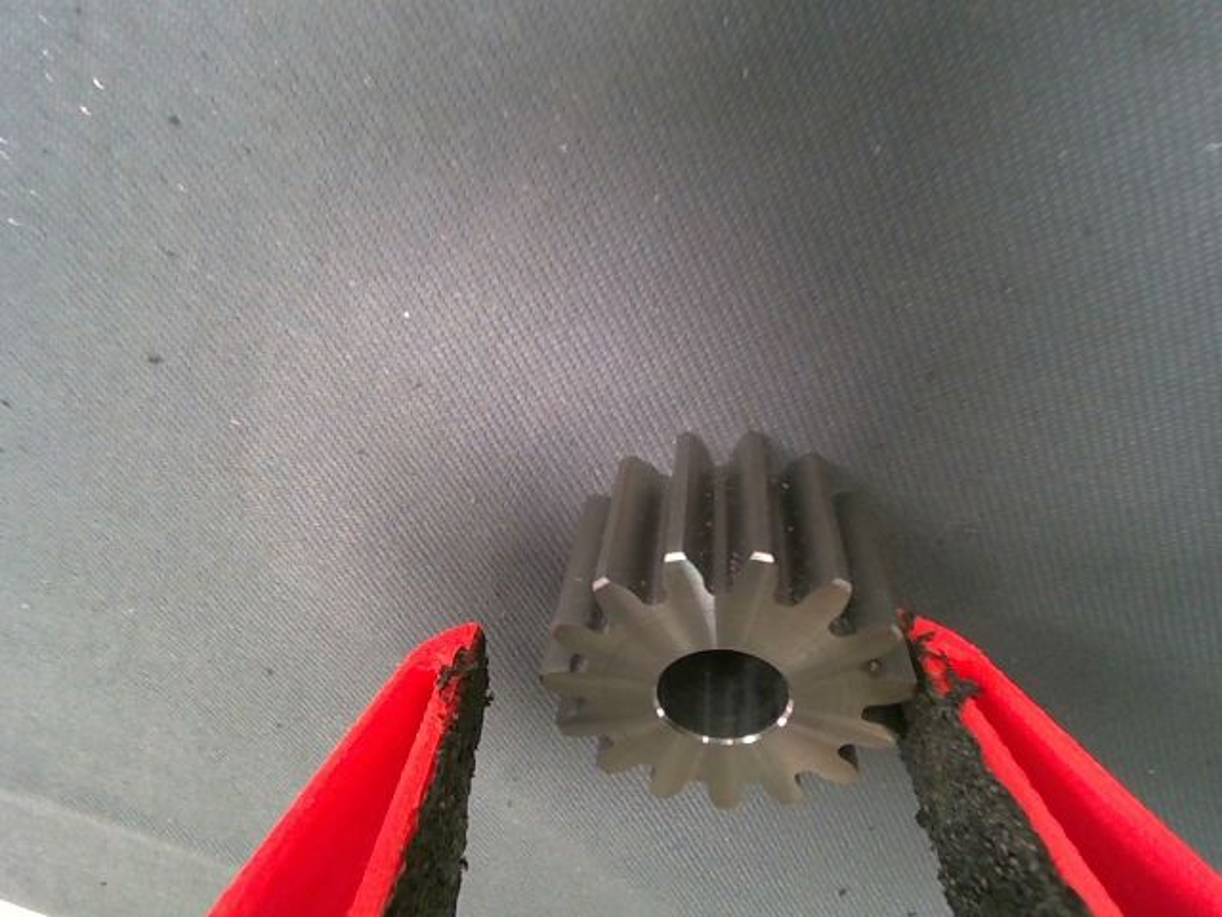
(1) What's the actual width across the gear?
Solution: Looks like 3.9 cm.
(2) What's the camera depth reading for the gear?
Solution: That's 7.5 cm.
